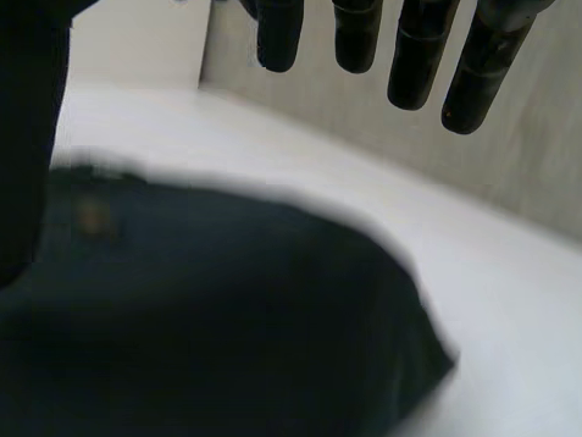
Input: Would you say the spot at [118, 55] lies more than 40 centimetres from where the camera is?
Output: Yes
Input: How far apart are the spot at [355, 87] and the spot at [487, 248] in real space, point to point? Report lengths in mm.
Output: Around 331 millimetres
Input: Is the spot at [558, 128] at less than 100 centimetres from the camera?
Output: Yes
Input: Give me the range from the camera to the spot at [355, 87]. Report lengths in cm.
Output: Around 73.7 centimetres
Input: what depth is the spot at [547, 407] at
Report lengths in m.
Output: Around 0.312 metres
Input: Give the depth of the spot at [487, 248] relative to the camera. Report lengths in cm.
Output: Around 52.5 centimetres
